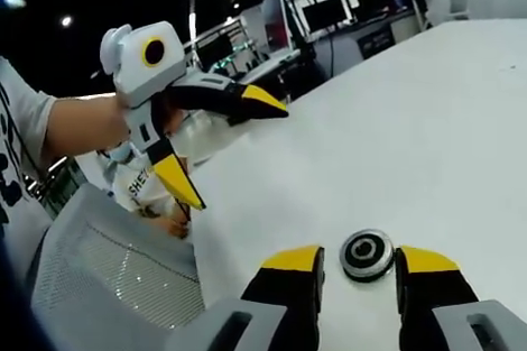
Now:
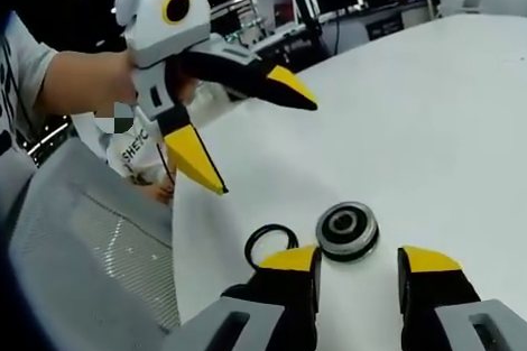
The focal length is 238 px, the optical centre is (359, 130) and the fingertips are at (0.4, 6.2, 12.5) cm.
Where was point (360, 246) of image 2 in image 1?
[379, 268]
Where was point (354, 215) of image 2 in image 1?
[373, 243]
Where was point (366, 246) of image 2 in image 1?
[385, 268]
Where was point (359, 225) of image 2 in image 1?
[378, 251]
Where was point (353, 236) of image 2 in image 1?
[373, 260]
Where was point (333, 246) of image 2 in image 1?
[356, 269]
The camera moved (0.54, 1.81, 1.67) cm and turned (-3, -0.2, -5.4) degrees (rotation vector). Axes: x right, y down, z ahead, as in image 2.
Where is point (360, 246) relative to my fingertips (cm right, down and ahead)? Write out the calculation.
Match in image 1: (379, 268)
Lens distortion: too large to triangulate
Depth ≈ 13.4 cm
Right of the camera ≈ 0.1 cm
Down from the camera ≈ 7.1 cm
From the fingertips = (right, down, depth) - fingertips = (0.1, 7.1, 13.4) - (0.4, 6.2, 12.5) = (-0.3, 0.9, 0.9) cm
Would closing now pinch that exact spot? maybe
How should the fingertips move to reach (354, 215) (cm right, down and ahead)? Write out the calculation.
Match in image 1: (373, 243)
Lens distortion: too large to triangulate
Depth ≈ 15.0 cm
Right of the camera ≈ -0.3 cm
Down from the camera ≈ 5.7 cm
From the fingertips = (right, down, depth) - fingertips = (-0.3, 5.7, 15.0) - (0.4, 6.2, 12.5) = (-0.7, -0.5, 2.5) cm
Would closing now pinch that exact spot? no
